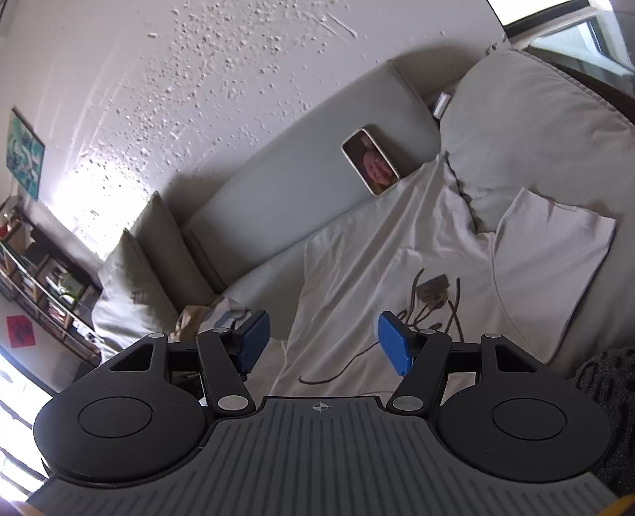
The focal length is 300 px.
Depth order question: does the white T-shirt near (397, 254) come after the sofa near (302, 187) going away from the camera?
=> no
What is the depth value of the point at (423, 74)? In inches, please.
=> Relative to the camera, the point at (423, 74) sits at a depth of 24.3 in.
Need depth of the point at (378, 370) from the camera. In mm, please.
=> From where the picture was taken, the point at (378, 370) is about 338 mm away.
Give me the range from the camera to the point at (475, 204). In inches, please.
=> The distance between the lens and the point at (475, 204) is 16.9 in.
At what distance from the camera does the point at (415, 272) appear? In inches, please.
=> Relative to the camera, the point at (415, 272) sits at a depth of 16.7 in.
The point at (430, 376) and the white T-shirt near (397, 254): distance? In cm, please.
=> Measured point to point, the point at (430, 376) and the white T-shirt near (397, 254) are 42.7 cm apart.
